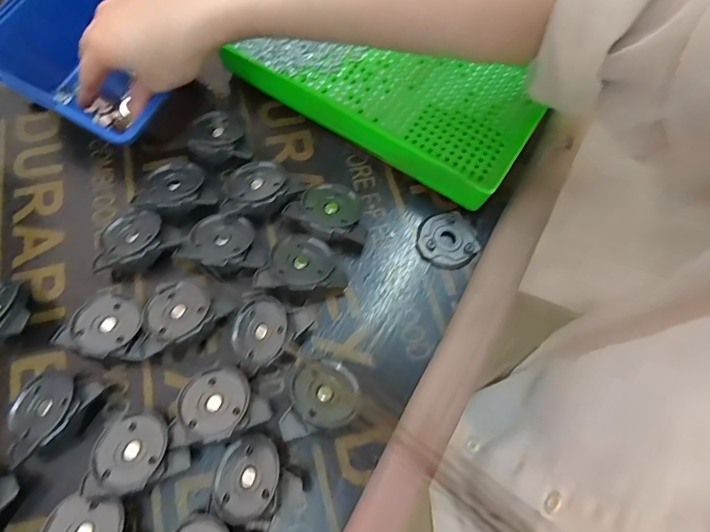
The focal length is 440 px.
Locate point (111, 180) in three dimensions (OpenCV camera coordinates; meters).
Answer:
(-0.191, -0.067, 0.326)

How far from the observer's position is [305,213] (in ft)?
0.972

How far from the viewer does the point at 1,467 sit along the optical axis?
0.245m

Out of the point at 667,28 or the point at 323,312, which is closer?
the point at 667,28

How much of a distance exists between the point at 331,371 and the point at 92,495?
0.149 m

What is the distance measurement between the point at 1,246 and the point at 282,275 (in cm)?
21.3

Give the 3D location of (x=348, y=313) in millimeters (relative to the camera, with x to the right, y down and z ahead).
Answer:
(-5, 32, 302)

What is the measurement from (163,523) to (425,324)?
0.197 m

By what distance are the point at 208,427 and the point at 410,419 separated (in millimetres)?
122

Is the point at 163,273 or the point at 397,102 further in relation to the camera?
the point at 397,102

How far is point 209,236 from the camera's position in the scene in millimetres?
296

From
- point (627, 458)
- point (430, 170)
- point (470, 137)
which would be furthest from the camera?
point (470, 137)

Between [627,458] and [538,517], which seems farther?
[538,517]

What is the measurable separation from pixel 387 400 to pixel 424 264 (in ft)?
0.314

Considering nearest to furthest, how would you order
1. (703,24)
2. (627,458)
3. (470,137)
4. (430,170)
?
1. (703,24)
2. (627,458)
3. (430,170)
4. (470,137)

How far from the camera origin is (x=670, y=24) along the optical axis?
8.18 inches

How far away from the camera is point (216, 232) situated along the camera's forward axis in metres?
0.298

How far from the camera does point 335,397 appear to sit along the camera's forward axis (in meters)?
0.267

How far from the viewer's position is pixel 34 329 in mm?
283

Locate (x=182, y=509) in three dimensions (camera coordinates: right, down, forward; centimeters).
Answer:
(-10.1, 14.2, 25.9)

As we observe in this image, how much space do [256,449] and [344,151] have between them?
0.221m

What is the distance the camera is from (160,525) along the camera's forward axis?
0.254 metres

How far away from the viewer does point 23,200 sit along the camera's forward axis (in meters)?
0.312
